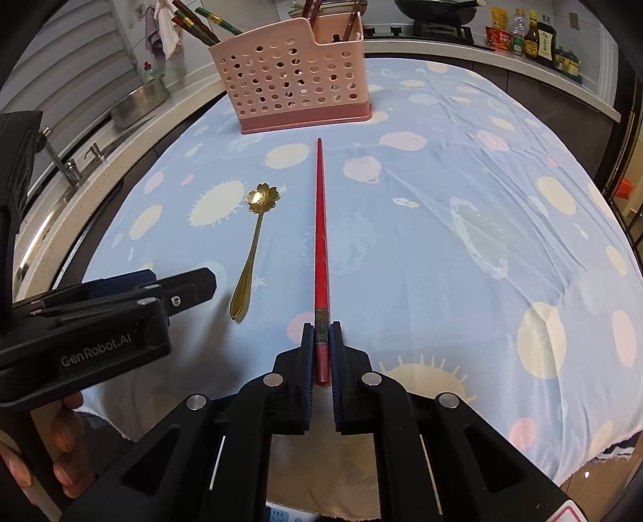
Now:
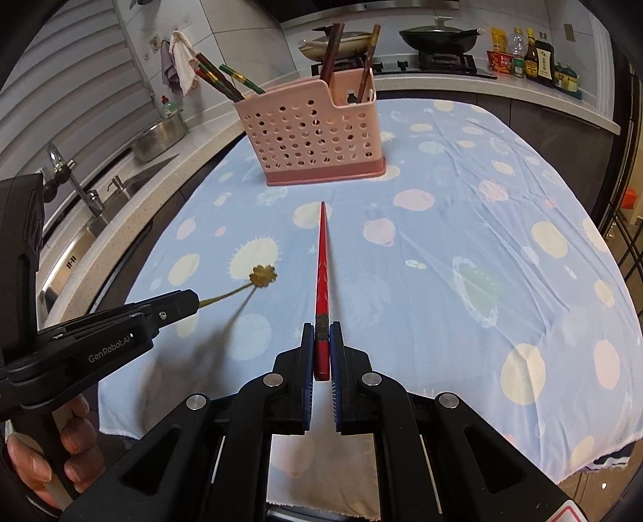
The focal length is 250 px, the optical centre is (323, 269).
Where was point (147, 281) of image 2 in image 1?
[110, 239]
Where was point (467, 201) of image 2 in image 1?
[464, 146]
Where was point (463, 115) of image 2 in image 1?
[459, 78]
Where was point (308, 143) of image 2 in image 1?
[286, 84]
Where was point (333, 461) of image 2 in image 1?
[300, 451]
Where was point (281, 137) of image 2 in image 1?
[257, 79]
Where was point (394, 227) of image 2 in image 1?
[379, 164]
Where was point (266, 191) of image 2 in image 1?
[239, 139]
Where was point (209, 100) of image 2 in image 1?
[192, 65]
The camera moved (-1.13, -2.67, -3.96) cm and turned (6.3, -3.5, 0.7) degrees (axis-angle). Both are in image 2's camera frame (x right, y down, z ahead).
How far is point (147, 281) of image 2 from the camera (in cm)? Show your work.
In image 1: (110, 239)
Lens distortion: too large to triangulate
Estimated depth: about 30.5 cm
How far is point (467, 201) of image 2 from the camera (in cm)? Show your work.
In image 1: (464, 146)
Lens distortion: too large to triangulate
Estimated depth: about 24.5 cm
